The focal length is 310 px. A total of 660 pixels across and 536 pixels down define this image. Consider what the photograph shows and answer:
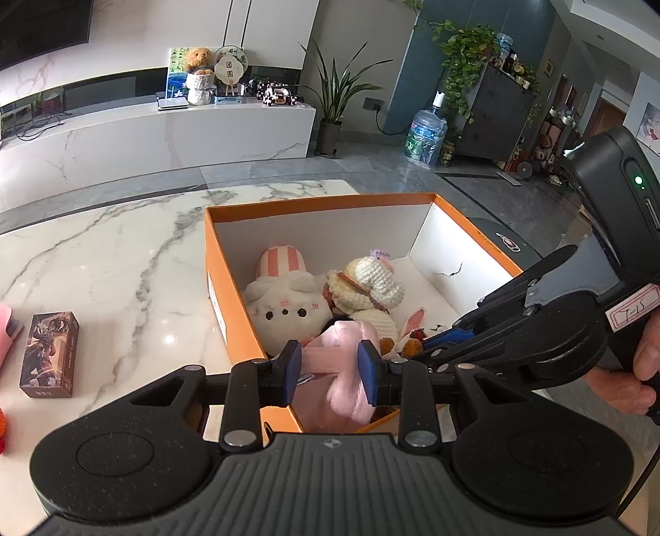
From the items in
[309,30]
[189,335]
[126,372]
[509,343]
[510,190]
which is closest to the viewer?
[509,343]

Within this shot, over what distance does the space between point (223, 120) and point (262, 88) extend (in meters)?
0.34

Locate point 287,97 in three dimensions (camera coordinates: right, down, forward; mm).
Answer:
(-230, -926, 1406)

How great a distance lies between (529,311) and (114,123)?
1.48 metres

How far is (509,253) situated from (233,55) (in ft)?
4.94

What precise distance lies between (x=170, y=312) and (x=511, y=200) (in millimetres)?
2573

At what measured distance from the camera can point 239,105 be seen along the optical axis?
1.29 m

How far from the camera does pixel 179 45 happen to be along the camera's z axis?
104.8 centimetres

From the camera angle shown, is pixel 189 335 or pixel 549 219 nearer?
pixel 189 335

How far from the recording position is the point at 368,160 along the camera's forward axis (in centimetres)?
186.5

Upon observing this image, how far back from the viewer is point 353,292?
29.0cm

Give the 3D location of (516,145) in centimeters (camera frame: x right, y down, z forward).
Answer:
(199.4, -140.0, 268.3)

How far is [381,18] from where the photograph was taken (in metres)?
1.44

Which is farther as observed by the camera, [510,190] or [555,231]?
[510,190]

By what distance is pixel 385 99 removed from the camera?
196.4 cm

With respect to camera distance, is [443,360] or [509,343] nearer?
[509,343]

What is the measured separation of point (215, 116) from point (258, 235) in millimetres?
1255

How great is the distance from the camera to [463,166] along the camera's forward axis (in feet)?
7.96

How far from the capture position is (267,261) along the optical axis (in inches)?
11.32

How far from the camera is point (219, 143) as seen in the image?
133.1 cm

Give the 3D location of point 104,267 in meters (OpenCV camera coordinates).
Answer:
(-0.281, -0.009, 0.306)

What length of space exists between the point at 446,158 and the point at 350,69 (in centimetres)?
102.1

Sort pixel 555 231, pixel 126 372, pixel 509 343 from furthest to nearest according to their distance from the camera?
pixel 555 231 > pixel 126 372 > pixel 509 343
